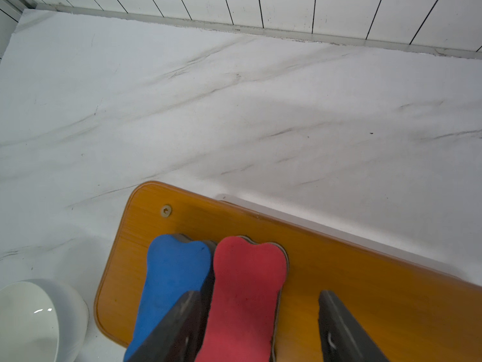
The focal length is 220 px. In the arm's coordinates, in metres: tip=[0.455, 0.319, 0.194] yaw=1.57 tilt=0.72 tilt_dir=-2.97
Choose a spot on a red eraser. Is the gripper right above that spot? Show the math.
Red eraser: at (229, 344)
Going straight down, the gripper lands at: (263, 296)
Gap right in the image ≈ -0.016 m
Gap up in the image ≈ -0.020 m
Image right, in the arm's axes = (cos(yaw), sin(yaw)) = (cos(1.57), sin(1.57)) = (0.001, 1.000)
Image up, in the arm's axes = (-sin(yaw), cos(yaw)) = (-1.000, 0.001)
Move = gap right × image right + gap up × image up = -0.016 × (0.001, 1.000) + (-0.020) × (-1.000, 0.001) = (0.020, -0.016) m
Target = tip + move = (0.455, 0.319) + (0.020, -0.016) = (0.475, 0.303) m
Length of the move = √(0.020² + (-0.016)²) = 0.026 m
Lined up (within 0.02 m)? 0.026 ≥ 0.02, so no
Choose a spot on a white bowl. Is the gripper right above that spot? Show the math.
White bowl: at (24, 337)
Going straight down, the gripper lands at: (263, 296)
Gap right in the image ≈ -0.326 m
Gap up in the image ≈ -0.090 m
Image right, in the arm's axes = (cos(yaw), sin(yaw)) = (cos(1.57), sin(1.57)) = (0.001, 1.000)
Image up, in the arm's axes = (-sin(yaw), cos(yaw)) = (-1.000, 0.001)
Move = gap right × image right + gap up × image up = -0.326 × (0.001, 1.000) + (-0.090) × (-1.000, 0.001) = (0.090, -0.326) m
Target = tip + move = (0.455, 0.319) + (0.090, -0.326) = (0.545, -0.007) m
Length of the move = √(0.090² + (-0.326)²) = 0.338 m
Lined up (within 0.02 m)? 0.338 ≥ 0.02, so no
